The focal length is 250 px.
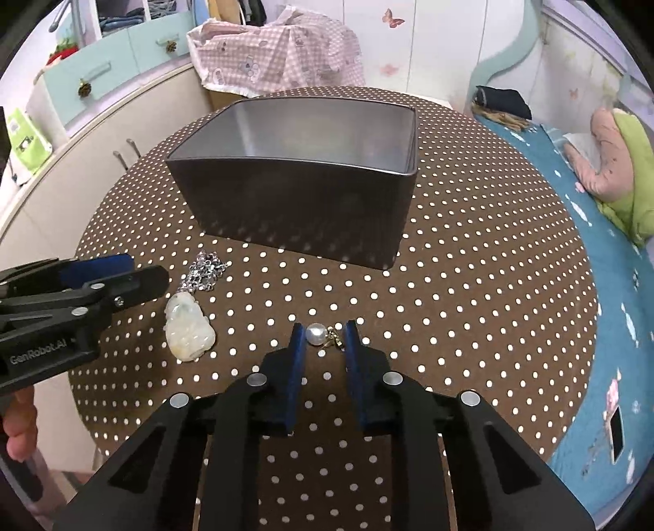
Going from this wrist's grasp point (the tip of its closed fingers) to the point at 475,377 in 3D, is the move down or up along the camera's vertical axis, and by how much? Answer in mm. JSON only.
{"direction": "down", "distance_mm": 20}

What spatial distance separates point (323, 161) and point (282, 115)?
11.3 centimetres

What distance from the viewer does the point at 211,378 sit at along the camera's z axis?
0.120m

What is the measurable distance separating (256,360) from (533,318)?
6.91 inches

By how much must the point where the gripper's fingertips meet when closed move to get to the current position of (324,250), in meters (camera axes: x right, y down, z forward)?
(0.000, -0.049, 0.023)

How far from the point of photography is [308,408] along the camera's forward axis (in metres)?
0.110

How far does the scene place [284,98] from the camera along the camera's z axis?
161mm

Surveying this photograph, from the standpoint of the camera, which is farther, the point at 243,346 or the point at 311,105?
the point at 311,105

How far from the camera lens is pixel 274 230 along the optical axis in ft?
0.490

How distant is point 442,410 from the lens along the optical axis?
0.065 m

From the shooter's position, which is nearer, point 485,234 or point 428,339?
point 428,339

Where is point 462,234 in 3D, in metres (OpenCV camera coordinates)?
(0.102, -0.027, 0.163)

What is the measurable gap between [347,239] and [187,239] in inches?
4.98

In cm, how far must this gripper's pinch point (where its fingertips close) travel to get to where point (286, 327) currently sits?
2.2

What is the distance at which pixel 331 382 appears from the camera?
117 mm

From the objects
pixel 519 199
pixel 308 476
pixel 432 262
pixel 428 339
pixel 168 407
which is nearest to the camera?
pixel 168 407

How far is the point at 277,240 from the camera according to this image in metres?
0.158

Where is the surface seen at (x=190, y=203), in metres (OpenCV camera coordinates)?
(-0.090, -0.047, 0.151)

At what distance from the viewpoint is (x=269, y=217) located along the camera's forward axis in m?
0.141

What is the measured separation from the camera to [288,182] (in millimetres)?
114

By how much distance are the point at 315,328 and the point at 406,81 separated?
1.665 meters

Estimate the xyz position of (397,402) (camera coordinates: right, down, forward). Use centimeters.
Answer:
(2.3, 4.0, 6.7)

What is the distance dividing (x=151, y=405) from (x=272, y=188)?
0.469 ft

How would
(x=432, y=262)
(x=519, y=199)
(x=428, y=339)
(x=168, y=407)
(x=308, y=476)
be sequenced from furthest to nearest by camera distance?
(x=519, y=199) > (x=432, y=262) > (x=428, y=339) > (x=308, y=476) > (x=168, y=407)

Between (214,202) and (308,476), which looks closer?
(308,476)

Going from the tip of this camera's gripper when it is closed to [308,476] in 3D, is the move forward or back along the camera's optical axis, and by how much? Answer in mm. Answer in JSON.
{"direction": "back", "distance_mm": 39}

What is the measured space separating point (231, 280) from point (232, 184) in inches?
2.38
